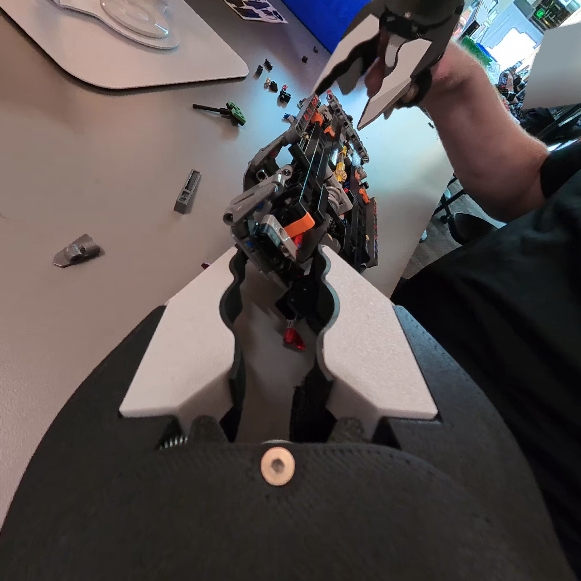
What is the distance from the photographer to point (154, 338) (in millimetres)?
79

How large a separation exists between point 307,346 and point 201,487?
6.34 inches

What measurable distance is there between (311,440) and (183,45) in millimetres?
407

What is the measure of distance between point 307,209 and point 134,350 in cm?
10.8

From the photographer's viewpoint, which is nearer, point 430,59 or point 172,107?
point 172,107

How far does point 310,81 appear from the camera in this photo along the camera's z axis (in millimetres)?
429

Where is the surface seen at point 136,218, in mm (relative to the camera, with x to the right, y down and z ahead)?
(-105, -49, 179)

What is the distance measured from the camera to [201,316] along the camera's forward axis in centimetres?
8.7

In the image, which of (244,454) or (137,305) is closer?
(244,454)

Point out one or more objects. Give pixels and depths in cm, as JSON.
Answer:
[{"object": "grey table", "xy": [59, 168], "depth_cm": 16.6}, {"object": "lego chassis", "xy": [310, 197], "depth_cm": 15.8}]

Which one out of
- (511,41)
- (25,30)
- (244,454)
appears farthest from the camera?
(511,41)

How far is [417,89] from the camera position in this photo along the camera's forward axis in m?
0.296

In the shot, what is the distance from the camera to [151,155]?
20.7cm

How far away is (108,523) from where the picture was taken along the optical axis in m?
0.044

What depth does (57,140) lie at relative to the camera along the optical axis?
0.172 metres

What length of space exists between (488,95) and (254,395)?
1.458 ft

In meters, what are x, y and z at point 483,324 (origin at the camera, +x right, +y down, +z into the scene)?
(0.189, 0.033, 0.282)

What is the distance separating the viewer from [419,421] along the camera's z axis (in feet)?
0.207
